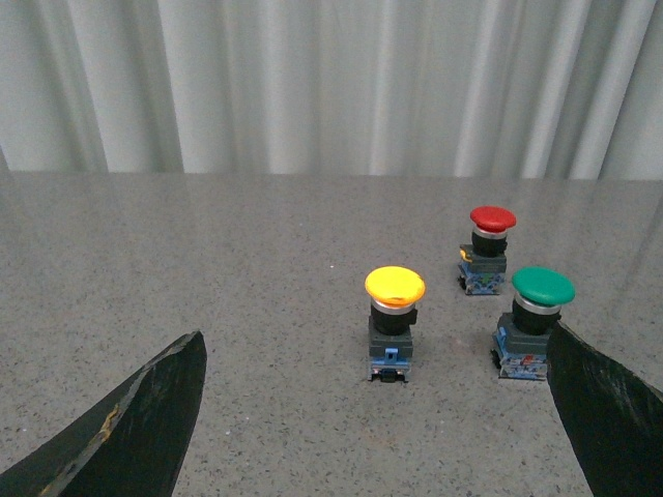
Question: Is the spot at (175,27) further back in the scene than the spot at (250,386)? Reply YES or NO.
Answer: YES.

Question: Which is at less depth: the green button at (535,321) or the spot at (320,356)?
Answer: Going with the green button at (535,321).

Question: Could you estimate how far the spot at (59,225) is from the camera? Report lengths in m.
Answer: 0.517 meters from the camera.

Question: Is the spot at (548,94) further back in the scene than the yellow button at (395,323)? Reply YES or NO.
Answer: YES.

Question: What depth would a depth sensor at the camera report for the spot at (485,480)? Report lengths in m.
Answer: Looks like 0.231 meters.

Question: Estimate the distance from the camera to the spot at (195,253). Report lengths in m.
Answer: Roughly 0.455 meters.

